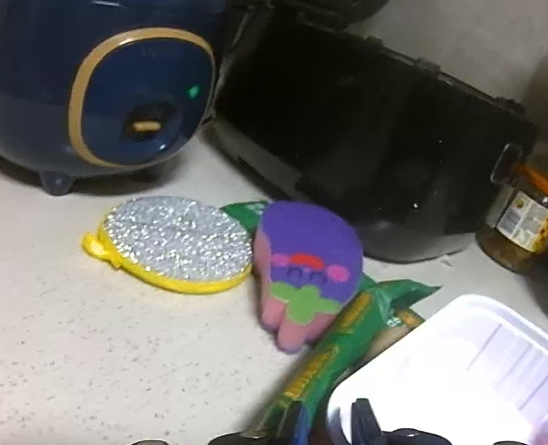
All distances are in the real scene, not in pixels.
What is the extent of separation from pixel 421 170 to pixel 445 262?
0.457ft

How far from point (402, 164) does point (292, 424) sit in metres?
0.28

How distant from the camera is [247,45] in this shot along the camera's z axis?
0.46m

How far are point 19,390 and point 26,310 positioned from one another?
0.187 feet

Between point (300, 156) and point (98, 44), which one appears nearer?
point (98, 44)

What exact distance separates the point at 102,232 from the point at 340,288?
15.7cm

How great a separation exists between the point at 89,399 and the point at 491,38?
62.6 centimetres

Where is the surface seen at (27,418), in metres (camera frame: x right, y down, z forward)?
(-0.112, 0.081, 0.175)

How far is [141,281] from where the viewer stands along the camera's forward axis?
0.931ft

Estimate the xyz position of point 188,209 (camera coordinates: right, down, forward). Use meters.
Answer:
(-0.063, -0.010, 0.346)

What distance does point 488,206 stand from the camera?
0.42 m

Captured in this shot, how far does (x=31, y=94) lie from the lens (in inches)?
11.20

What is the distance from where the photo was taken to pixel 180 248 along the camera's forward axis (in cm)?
30.2

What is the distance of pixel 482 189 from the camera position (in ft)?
1.27

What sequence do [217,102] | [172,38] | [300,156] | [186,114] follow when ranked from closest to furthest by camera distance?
[172,38] → [186,114] → [300,156] → [217,102]

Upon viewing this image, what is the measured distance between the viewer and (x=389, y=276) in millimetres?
390

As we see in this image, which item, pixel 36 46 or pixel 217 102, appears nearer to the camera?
pixel 36 46

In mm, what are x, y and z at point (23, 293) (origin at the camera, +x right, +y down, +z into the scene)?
(-146, 35, 243)

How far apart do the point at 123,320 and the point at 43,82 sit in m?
0.17

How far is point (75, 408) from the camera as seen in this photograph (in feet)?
0.62

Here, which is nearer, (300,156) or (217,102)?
(300,156)

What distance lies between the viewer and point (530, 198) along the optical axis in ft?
1.54

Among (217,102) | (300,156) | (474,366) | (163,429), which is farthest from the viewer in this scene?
(217,102)
